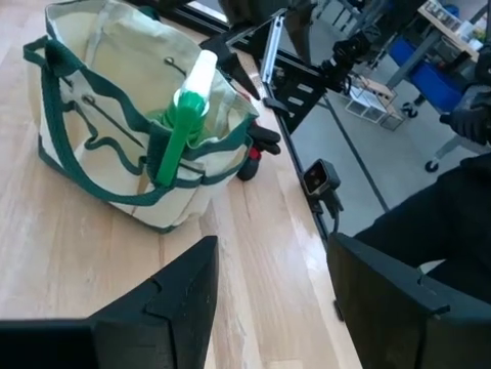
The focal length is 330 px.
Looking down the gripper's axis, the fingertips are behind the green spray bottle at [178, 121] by 10.2 centimetres.
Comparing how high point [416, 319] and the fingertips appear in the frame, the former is lower.
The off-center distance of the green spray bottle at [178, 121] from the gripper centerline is 4.7 centimetres to the left.
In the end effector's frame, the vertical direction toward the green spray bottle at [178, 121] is up.
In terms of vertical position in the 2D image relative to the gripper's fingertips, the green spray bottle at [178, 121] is further up.
